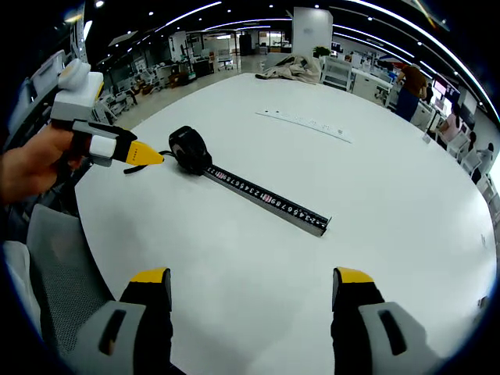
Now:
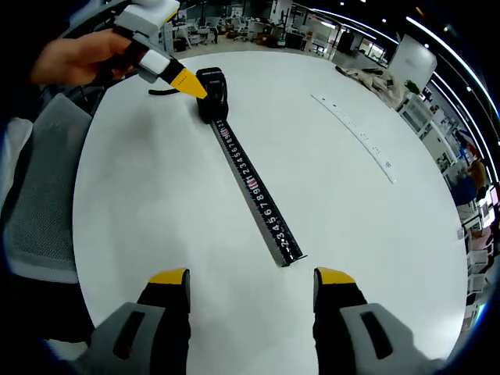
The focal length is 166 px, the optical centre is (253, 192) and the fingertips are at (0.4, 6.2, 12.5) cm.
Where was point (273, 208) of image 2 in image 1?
[291, 205]
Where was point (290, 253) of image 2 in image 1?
[320, 224]
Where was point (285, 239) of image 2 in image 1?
[311, 217]
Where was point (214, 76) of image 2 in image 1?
[189, 135]
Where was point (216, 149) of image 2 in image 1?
[223, 190]
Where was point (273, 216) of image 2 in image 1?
[294, 209]
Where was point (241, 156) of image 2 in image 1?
[246, 185]
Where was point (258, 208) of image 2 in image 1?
[282, 210]
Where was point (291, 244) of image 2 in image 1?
[317, 218]
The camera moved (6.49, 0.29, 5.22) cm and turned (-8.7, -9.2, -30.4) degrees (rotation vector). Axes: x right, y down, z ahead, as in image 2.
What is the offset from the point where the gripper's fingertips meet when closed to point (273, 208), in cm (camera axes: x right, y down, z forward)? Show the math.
Match in image 1: (291, 205)
Lens distortion: small
Corrected for the turn = (291, 205) rotated by (8.7, 9.2, 30.4) degrees = (313, 206)
Disparity in x = 313 - 273 = 40 px
Pixels from centre = 313 - 253 = 60 px
Depth = (focal length · move right - pixels from centre · move ahead) / disparity = (166 · 6.49 - 60 · 5.22) / 40 = (1077.34 - 313.2) / 40 = 764.14 / 40 = 19.1 cm
Right of the camera = (x - centre x) · depth / focal length = (273 - 253) · 19.1 / 166 = 2.3 cm
Down from the camera = (y - centre y) · depth / focal length = (208 - 192) · 19.1 / 166 = 1.8 cm
From the fingertips = (right, down, depth) - fingertips = (2.3, 1.8, 19.1) - (0.4, 6.2, 12.5) = (1.9, -4.4, 6.6) cm
Would the fingertips close on that exact spot? no
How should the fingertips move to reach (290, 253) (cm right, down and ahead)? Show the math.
Match in image 1: (320, 224)
Lens distortion: too large to triangulate
Estimated depth ≈ 16.2 cm
Right of the camera ≈ 3.9 cm
Down from the camera ≈ 6.4 cm
From the fingertips = (right, down, depth) - fingertips = (3.9, 6.4, 16.2) - (0.4, 6.2, 12.5) = (3.5, 0.2, 3.7) cm
Would the fingertips close on that exact spot? no
